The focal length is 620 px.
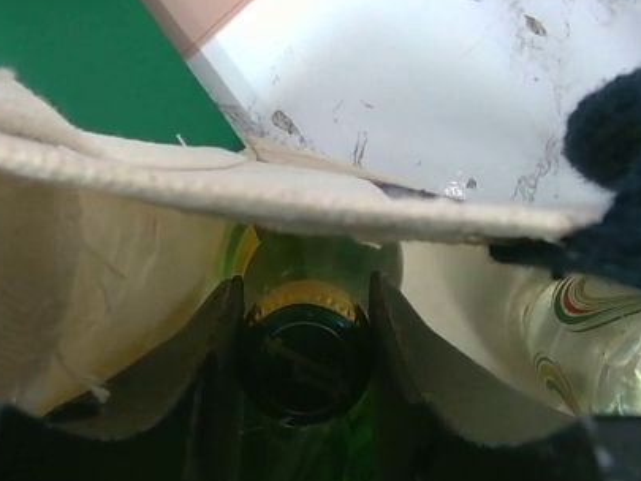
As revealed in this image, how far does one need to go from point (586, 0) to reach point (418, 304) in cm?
16.6

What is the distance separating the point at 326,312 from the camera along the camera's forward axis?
117 mm

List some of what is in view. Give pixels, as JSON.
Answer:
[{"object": "green glass bottle", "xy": [306, 353]}]

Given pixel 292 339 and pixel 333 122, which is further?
pixel 333 122

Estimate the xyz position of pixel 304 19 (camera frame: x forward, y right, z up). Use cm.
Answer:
(29.3, -0.8, 10.6)

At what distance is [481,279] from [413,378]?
0.228 metres

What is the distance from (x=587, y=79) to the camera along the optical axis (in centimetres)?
29.5

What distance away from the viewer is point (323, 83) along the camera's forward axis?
0.297 m

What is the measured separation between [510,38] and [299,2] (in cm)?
10.2

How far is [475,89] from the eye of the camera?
11.66 inches

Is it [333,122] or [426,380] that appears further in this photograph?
[333,122]

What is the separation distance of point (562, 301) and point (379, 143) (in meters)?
0.110

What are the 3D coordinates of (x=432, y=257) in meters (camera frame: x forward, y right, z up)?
(0.303, 0.055, -0.008)

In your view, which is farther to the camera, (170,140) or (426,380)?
(170,140)

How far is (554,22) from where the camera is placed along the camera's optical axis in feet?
0.957

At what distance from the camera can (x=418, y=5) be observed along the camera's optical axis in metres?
0.291

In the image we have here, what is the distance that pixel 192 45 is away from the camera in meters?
0.291

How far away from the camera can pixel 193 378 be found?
82mm
